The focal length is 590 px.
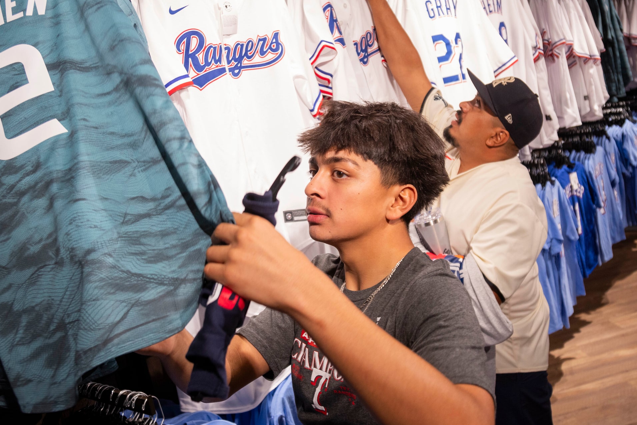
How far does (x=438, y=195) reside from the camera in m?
1.43

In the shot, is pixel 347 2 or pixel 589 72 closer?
pixel 347 2

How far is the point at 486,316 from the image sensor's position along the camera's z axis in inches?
63.3

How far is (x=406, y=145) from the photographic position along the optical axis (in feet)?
4.31

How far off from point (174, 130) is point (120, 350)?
1.22 feet

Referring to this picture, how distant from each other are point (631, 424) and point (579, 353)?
2.85 feet

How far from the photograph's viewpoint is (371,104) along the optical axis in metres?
1.41

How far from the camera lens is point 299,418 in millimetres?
1292

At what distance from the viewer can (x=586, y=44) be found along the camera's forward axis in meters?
4.21

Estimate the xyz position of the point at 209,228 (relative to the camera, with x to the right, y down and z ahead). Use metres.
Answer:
(-0.19, 0.03, 1.01)

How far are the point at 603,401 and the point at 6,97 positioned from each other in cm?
326

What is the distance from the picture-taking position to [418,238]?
6.02ft

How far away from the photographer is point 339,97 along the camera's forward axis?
2.13 metres

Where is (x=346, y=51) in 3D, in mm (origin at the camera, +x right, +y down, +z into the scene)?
(105, -596, 2187)

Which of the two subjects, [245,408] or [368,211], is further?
[245,408]

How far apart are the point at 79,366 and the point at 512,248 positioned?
4.44 ft

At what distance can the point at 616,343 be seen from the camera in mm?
3892

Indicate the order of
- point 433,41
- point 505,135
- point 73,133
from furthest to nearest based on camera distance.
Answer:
point 433,41
point 505,135
point 73,133

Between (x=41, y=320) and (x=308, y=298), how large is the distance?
56cm

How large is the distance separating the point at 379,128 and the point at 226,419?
4.22 feet

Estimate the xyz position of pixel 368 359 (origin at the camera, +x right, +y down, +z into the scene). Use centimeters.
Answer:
(7, 20, 83)

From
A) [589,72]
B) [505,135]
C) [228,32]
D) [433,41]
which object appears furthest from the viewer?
[589,72]

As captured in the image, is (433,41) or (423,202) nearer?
(423,202)
